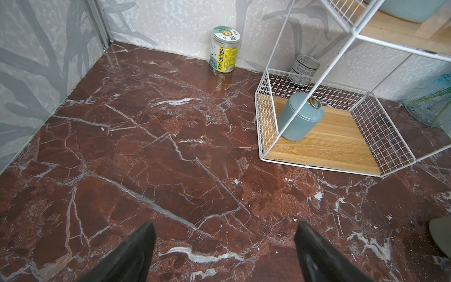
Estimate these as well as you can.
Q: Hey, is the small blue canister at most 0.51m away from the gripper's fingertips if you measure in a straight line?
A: Yep
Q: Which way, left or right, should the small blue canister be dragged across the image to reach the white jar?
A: Left
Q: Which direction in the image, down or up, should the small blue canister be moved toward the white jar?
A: Up
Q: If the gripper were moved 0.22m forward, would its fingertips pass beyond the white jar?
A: Nope
